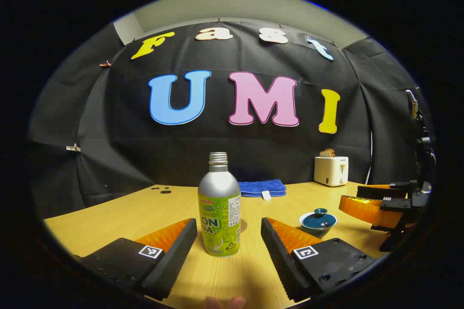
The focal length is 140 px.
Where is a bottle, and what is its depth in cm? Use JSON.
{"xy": [219, 206], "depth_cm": 16.1}
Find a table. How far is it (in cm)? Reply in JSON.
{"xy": [126, 215], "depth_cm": 28.2}
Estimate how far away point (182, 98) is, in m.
0.524
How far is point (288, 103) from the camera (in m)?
0.576
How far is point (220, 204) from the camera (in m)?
0.161
